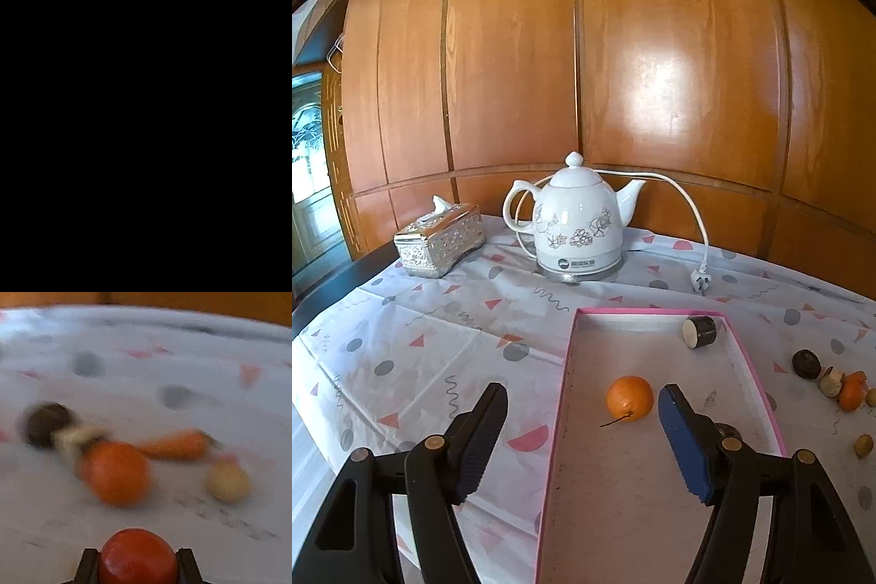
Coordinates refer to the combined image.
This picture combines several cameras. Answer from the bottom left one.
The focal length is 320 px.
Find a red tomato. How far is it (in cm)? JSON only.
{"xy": [137, 569], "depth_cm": 10.1}
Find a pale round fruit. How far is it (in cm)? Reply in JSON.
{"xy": [226, 481], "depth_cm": 18.8}
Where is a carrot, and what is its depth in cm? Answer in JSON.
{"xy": [174, 444], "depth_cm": 21.8}
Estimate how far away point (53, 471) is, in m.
0.215
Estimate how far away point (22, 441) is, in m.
0.236
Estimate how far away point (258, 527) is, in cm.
18.1
